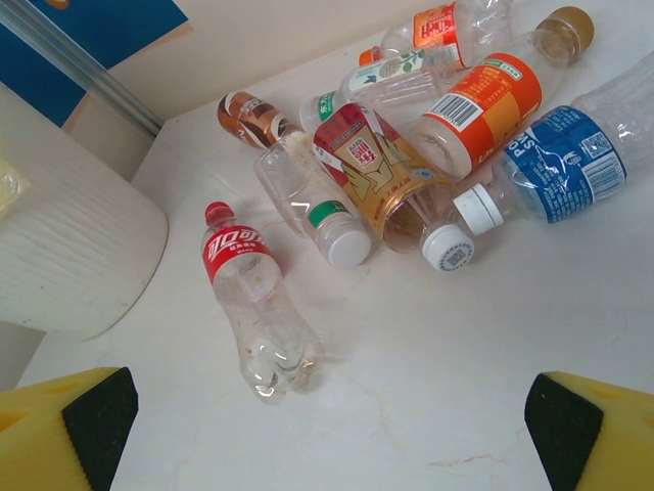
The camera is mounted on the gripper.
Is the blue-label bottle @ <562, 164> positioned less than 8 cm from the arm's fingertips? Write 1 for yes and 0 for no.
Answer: 0
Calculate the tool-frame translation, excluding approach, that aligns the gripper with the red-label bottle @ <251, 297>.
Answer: 6.2 cm to the left; 11.0 cm down
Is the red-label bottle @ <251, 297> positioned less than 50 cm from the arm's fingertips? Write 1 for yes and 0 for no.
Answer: 1
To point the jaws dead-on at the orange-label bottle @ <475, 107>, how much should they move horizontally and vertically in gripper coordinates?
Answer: 10.4 cm to the right; 3.2 cm up
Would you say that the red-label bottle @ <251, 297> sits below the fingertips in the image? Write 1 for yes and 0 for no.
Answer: 0
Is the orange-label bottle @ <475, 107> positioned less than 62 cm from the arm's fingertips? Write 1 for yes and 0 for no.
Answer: 1
